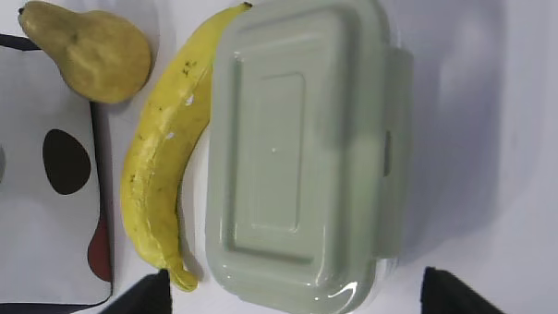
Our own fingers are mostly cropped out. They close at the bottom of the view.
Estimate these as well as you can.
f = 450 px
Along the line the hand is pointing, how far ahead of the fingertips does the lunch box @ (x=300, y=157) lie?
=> 9 cm
